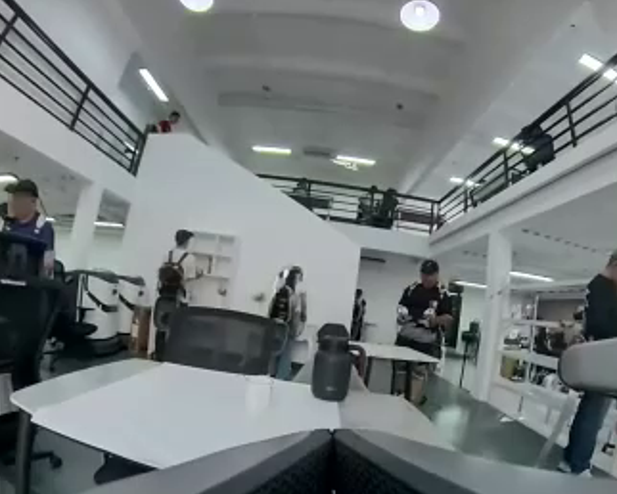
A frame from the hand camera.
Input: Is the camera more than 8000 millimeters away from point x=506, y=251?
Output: No.
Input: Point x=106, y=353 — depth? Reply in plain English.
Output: Measured from the camera, point x=106, y=353 is 310.3 centimeters away.
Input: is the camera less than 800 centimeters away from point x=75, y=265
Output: Yes.
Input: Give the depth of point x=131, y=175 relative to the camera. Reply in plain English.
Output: From the viewpoint of this photo, point x=131, y=175 is 444.7 centimeters away.
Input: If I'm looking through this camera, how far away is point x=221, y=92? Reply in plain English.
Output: The estimated depth of point x=221, y=92 from the camera is 638.6 centimeters.
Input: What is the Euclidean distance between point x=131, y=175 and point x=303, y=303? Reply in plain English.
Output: Point x=131, y=175 and point x=303, y=303 sit about 353.7 centimeters from each other.
